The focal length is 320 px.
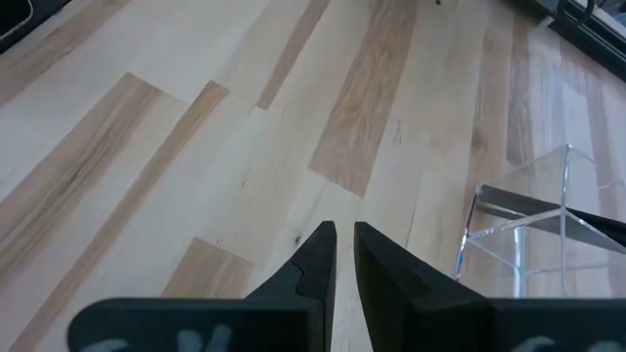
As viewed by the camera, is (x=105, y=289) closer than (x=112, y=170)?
Yes

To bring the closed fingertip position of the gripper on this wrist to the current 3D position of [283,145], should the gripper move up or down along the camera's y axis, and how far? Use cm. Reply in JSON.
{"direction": "up", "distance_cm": 4.1}

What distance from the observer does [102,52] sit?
0.198m

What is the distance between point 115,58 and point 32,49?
0.041 metres

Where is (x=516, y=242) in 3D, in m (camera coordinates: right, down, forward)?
(0.174, 0.056, 0.270)

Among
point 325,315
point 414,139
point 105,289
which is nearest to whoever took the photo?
point 325,315

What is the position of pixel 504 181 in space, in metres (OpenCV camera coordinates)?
(0.178, 0.003, 0.295)

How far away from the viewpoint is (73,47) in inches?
7.58

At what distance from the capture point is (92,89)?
0.187 m

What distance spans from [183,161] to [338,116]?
0.120 m

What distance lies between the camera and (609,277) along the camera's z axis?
0.984 ft

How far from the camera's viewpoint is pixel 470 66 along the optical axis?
34.5cm

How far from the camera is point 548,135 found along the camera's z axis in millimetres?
351

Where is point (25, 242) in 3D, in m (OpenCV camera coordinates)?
(-0.137, 0.031, 0.150)

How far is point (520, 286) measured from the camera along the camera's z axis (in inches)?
10.00

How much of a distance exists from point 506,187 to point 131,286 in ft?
1.001

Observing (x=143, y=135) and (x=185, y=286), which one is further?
(x=143, y=135)

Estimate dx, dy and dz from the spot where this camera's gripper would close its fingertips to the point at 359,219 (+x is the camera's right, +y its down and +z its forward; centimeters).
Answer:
(2.1, 1.1, 11.3)

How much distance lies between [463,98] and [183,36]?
0.857 ft

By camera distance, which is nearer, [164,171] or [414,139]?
[164,171]

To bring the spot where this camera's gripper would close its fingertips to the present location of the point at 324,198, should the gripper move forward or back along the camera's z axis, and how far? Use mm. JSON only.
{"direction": "forward", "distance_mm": 109}

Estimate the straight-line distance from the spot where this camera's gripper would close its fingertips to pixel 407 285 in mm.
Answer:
46

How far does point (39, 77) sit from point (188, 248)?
0.129 metres

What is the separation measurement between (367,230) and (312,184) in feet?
0.403

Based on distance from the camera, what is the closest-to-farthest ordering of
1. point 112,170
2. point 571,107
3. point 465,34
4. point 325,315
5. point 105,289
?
point 325,315 < point 105,289 < point 112,170 < point 465,34 < point 571,107

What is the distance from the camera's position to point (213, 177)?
195 mm

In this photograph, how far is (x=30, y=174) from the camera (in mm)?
161
